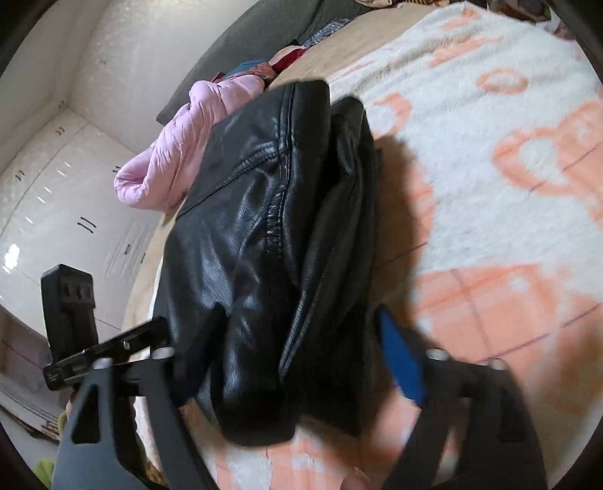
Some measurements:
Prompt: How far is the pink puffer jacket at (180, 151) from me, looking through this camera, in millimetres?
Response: Around 847 millimetres.

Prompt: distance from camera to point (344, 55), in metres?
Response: About 0.494 metres.

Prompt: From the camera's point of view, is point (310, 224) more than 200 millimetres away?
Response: no

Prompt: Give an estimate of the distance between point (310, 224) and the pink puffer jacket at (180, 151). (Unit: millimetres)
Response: Around 991 millimetres.

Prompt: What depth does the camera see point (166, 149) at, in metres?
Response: Approximately 0.826 metres.

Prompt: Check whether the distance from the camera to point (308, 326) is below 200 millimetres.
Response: yes

